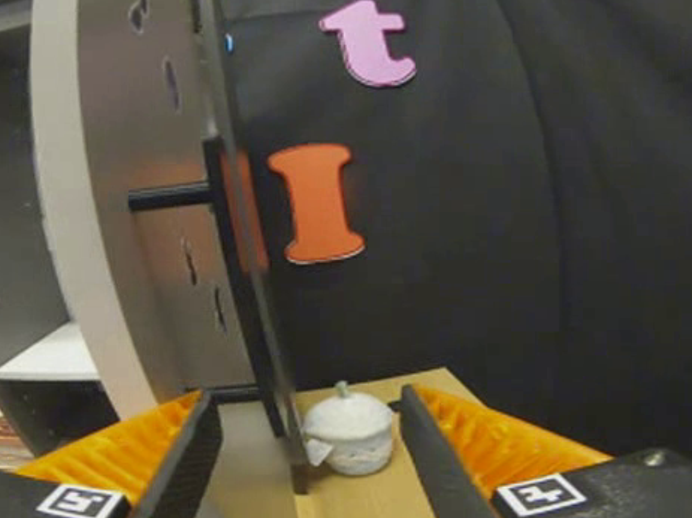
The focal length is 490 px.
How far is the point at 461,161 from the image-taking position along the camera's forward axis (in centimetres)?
117.9

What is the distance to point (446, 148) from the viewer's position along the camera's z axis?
1.17 meters

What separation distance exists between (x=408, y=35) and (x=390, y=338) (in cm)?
90.7

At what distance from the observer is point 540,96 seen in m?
1.18

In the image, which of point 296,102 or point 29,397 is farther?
point 296,102

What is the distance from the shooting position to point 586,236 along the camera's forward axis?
116.8cm

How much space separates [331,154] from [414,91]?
292mm

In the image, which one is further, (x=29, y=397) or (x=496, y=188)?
(x=496, y=188)

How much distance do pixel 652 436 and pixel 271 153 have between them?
1.36 m

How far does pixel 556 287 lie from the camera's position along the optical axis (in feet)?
4.13

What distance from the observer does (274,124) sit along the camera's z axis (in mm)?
1099

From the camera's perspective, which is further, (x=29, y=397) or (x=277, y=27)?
(x=277, y=27)

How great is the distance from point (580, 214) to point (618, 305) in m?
0.30

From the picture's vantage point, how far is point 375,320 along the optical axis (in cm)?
120.4

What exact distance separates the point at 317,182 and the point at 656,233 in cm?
85.8

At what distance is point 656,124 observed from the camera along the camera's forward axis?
903mm

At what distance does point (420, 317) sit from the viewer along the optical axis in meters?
1.22

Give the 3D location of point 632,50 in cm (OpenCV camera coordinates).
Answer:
(71.2, -53.9, 88.8)

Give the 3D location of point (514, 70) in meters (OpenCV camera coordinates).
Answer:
(0.486, -0.578, 1.172)

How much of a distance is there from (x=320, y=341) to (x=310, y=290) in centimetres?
15.4

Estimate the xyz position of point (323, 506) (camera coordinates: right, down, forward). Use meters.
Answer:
(-0.026, 0.476, 0.700)
